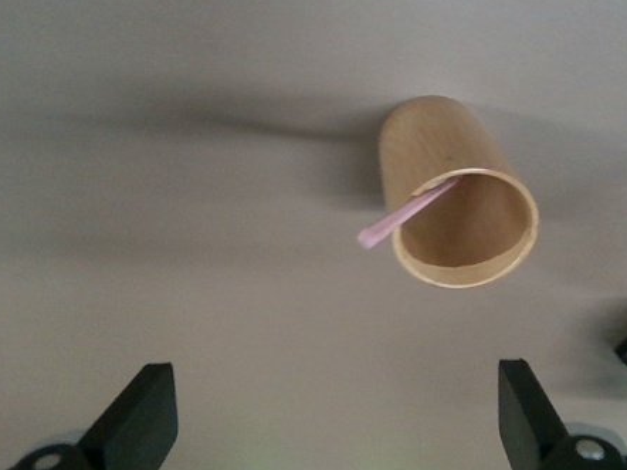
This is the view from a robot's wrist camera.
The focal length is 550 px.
Q: Can you tell which is nearer the fingertips, the tan wooden holder cup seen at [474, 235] or the thin pale-pink chopstick?
Options: the tan wooden holder cup | the thin pale-pink chopstick
A: the thin pale-pink chopstick
